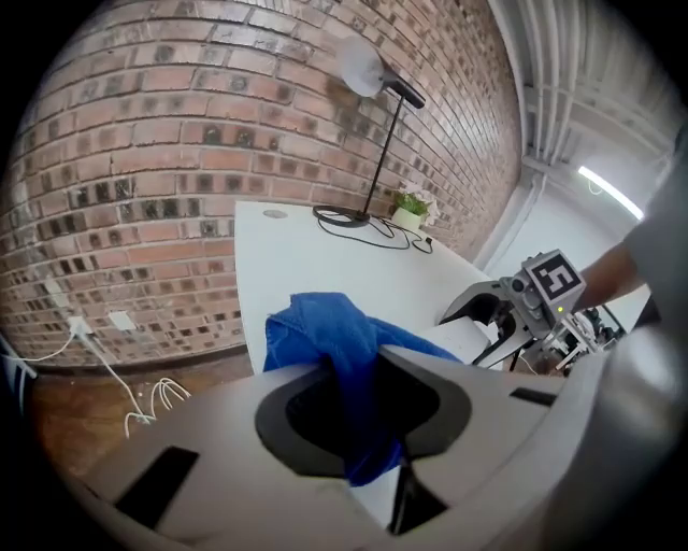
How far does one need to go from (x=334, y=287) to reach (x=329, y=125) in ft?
1.488

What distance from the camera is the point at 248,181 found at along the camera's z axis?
342mm

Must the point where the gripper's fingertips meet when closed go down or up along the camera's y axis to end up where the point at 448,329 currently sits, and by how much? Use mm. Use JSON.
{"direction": "down", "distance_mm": 23}

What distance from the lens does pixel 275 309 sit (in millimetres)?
154

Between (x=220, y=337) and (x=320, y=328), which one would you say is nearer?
(x=320, y=328)

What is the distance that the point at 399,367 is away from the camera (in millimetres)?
74

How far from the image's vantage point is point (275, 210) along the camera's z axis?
374 mm

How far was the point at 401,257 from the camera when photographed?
394 millimetres

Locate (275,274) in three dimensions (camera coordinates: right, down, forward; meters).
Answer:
(-0.104, 0.007, 0.195)

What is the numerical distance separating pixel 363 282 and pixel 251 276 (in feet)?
0.520

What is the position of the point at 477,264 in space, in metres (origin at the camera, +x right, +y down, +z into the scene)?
(2.571, -0.109, 2.978)

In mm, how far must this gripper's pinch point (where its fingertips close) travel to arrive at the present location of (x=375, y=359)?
18

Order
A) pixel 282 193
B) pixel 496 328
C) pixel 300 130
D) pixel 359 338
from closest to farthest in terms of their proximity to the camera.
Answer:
pixel 359 338 → pixel 496 328 → pixel 300 130 → pixel 282 193

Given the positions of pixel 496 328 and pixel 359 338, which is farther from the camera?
pixel 496 328

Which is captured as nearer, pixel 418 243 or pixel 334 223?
pixel 334 223

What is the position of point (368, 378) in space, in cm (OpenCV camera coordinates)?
(0.7, 6.7, 8.9)

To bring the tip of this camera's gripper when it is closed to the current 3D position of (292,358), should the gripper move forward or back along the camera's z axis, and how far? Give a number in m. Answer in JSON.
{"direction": "back", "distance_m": 0.019}

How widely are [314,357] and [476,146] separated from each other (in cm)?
139.2

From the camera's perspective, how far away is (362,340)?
9.3 centimetres

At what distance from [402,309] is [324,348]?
0.535ft

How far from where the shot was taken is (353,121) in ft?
1.257

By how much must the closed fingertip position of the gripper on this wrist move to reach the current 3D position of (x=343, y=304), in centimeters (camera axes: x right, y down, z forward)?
(-1.7, -2.9, 0.0)

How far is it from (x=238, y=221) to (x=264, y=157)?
0.198 meters

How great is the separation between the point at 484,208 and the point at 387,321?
212.0cm

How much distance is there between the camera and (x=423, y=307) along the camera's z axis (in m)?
0.249

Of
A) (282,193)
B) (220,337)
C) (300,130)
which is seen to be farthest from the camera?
(220,337)

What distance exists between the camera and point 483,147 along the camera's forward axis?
2.711 feet
